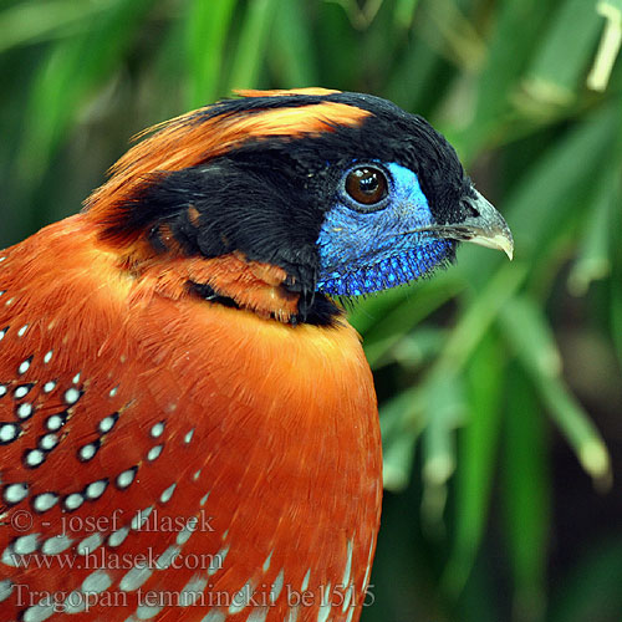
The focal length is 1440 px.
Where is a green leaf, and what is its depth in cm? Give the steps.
Position in the image: (477, 460)
Edge pixels: (454, 597), (492, 336)
Size in pixels = sqrt((492 - 454)**2 + (597 - 336)**2) = 264 px
Actual size ~ 10.0 cm
Distance from the camera = focal length * actual size / size in pixels = 1440 * 10.0 / 264 = 54.5 cm
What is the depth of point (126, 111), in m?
0.747
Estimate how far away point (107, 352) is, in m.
0.334
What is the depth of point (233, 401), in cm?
33.7
